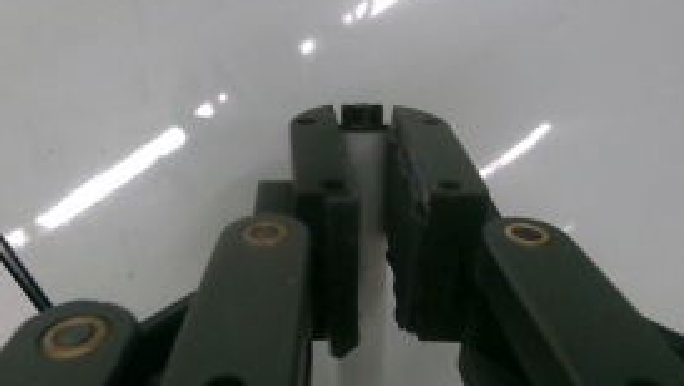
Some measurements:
From where the picture was taken, the board at (x=612, y=28) is about 14.4 cm away.
The distance between the camera and the surface at (x=184, y=31) comes out to 12.4 cm.
From the lens, the surface at (x=534, y=174) is about 14.1 cm away.
The board at (x=612, y=28) and the surface at (x=534, y=174) are 4.3 cm apart.
In camera coordinates, the surface at (x=161, y=101) has a depth of 12.3 cm.
